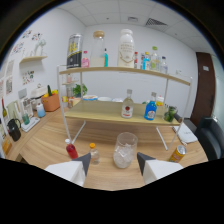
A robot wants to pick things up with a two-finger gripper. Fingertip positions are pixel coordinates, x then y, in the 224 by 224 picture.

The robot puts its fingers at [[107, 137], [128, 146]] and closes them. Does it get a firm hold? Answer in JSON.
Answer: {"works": false, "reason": "blocked"}

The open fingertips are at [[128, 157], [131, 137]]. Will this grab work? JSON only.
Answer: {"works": false, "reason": "blocked"}

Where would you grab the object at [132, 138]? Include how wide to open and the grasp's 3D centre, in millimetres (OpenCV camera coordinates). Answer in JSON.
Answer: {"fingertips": [[113, 143], [139, 148]], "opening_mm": 84, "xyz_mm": [45, 103, 254]}

